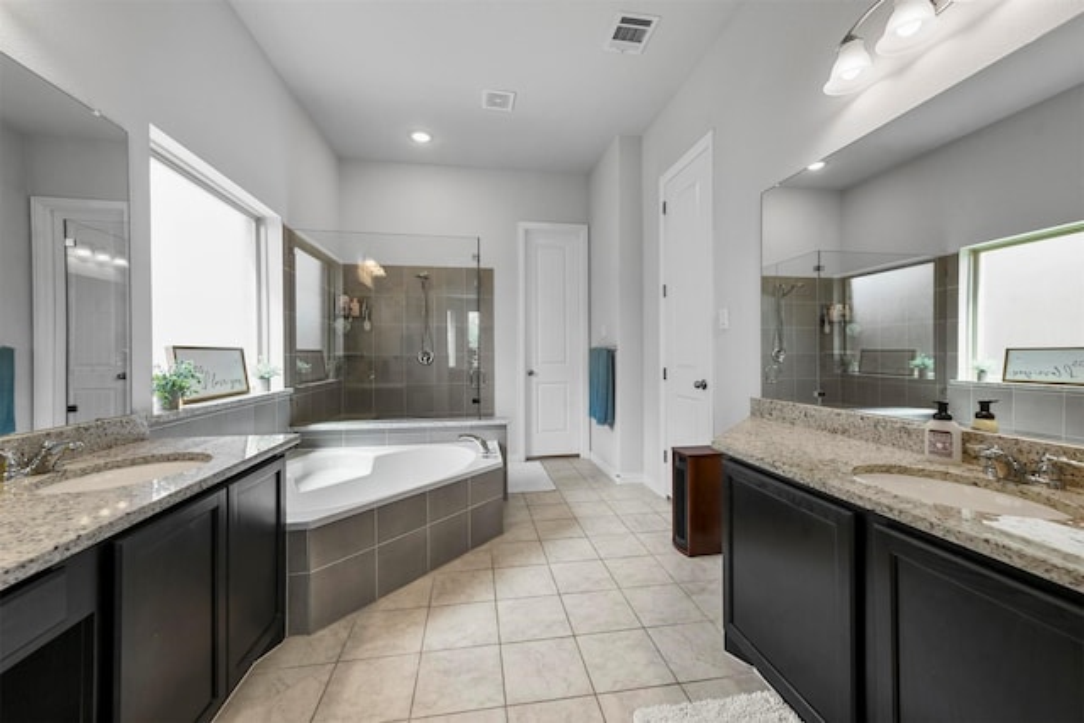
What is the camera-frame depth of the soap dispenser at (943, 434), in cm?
127.1
